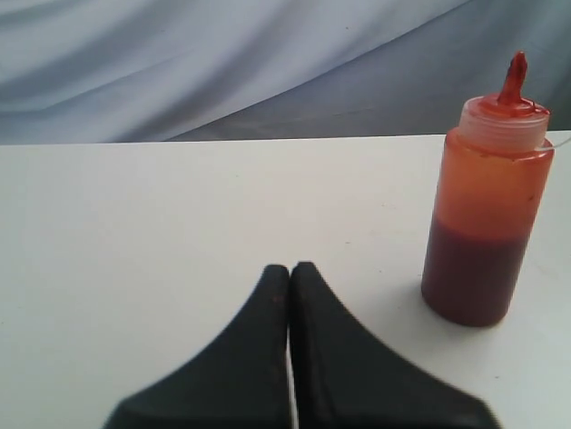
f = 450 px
Estimate the camera's range to point (464, 37). (Unit: centimetres) Just the number. Answer: 108.0
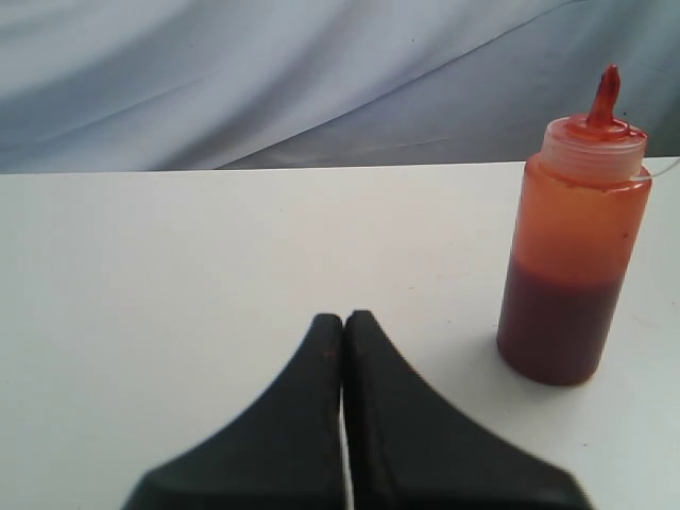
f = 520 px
Estimate the camera's range to point (520, 122). (Unit: centimetres) Just the number. Answer: 116.7
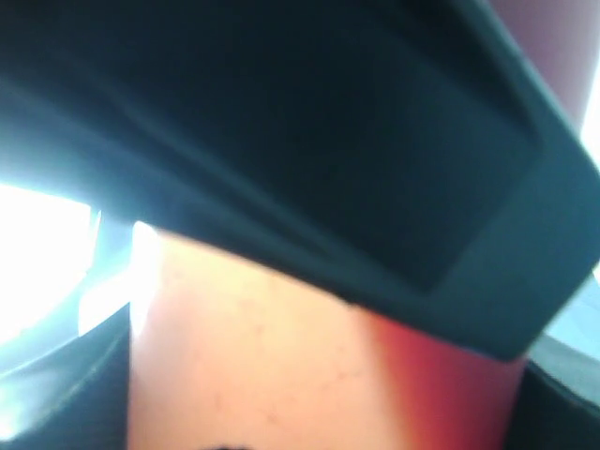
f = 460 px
Estimate the camera's range to point (51, 400). (Unit: centimetres) Just the number. Answer: 6.7
